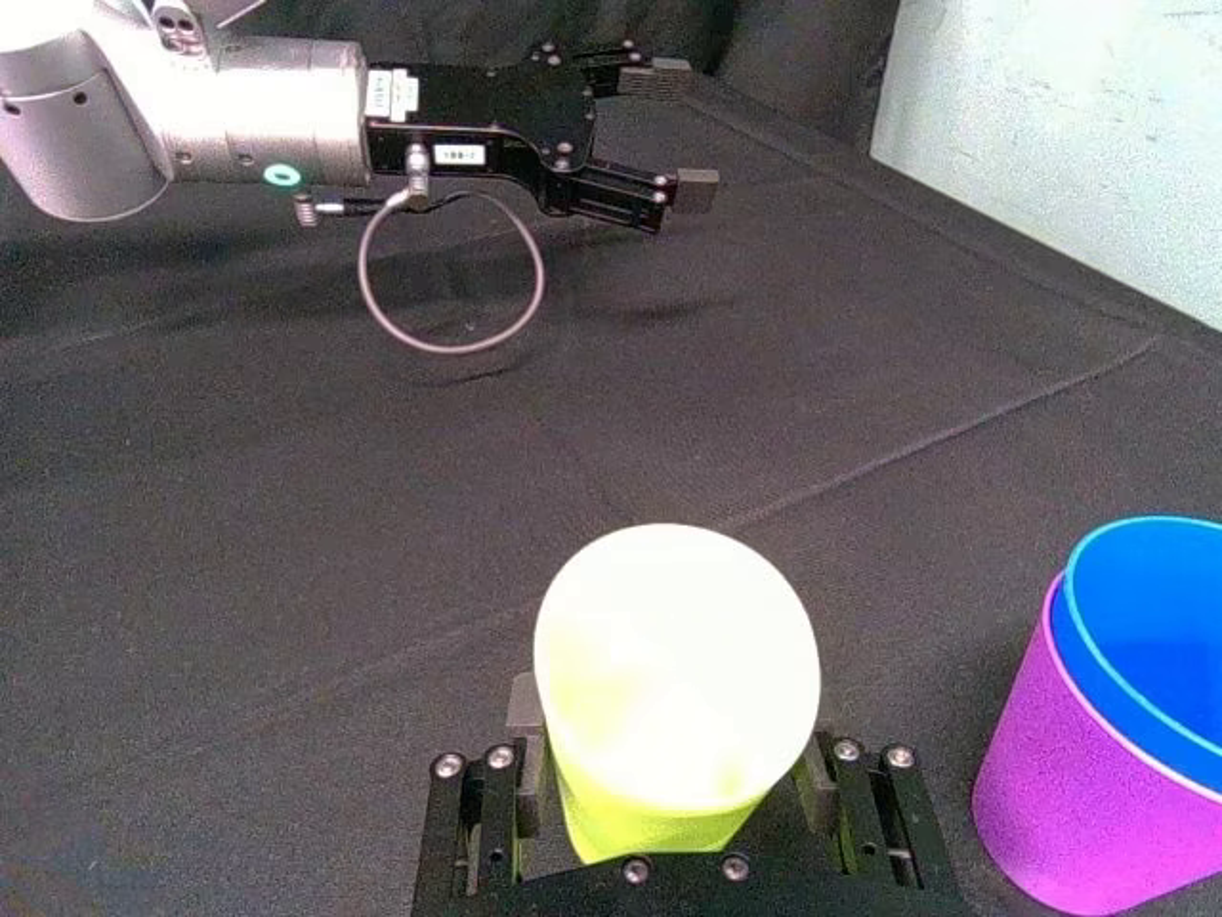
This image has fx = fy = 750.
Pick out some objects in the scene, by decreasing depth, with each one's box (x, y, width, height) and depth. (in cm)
- blue cup: [1050, 516, 172, 279], 18.6 cm
- purple cup: [972, 577, 250, 338], 16.3 cm

